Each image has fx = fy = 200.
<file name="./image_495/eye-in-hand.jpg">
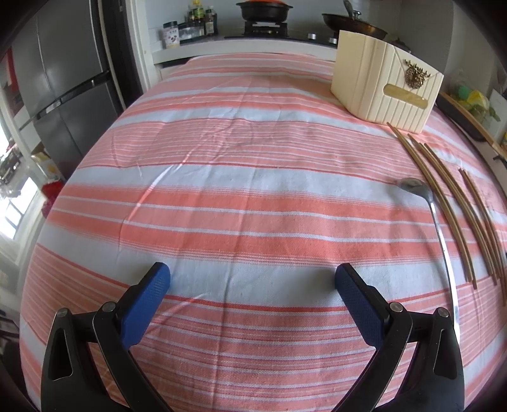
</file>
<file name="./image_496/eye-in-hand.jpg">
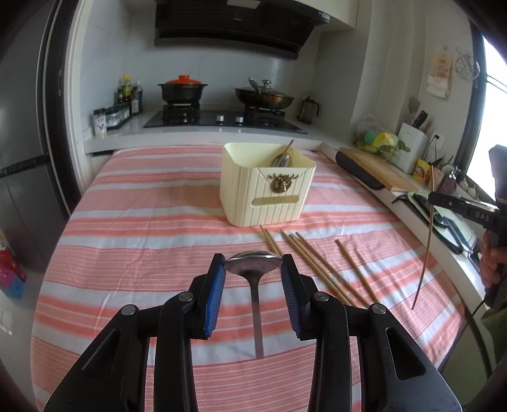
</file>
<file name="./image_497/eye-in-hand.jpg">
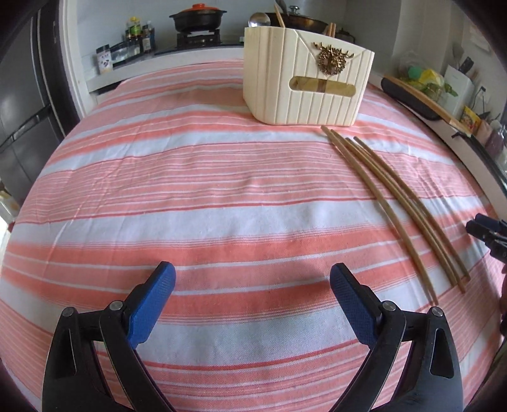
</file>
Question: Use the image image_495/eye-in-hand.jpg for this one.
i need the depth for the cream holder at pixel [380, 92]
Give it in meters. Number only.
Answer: 0.185

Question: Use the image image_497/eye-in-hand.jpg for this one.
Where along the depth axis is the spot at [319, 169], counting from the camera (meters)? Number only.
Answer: 0.177

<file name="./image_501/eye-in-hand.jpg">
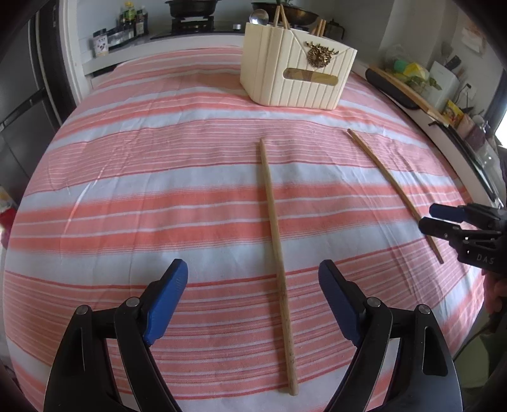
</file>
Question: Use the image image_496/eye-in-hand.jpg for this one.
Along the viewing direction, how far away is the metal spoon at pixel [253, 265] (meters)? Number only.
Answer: 0.119

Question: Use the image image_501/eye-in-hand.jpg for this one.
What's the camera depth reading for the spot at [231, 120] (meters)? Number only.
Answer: 0.230

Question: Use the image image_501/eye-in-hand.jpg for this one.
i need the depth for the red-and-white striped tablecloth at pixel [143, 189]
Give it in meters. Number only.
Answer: 0.158

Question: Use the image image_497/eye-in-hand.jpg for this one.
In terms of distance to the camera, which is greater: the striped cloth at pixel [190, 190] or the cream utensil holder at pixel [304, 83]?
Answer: cream utensil holder

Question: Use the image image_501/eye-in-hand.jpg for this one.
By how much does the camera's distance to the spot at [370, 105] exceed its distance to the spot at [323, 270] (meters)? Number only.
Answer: 0.246

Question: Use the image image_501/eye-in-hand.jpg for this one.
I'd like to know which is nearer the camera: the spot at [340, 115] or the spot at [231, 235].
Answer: spot at [231, 235]

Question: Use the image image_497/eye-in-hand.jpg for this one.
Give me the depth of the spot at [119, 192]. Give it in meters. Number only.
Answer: 0.150

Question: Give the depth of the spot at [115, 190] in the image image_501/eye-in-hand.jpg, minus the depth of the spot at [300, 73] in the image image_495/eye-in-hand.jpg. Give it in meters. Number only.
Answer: -0.186

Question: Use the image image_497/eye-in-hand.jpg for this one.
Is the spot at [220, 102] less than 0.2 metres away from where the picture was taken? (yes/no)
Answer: No.

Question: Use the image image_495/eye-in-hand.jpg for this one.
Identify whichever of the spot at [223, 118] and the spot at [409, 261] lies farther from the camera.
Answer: spot at [223, 118]

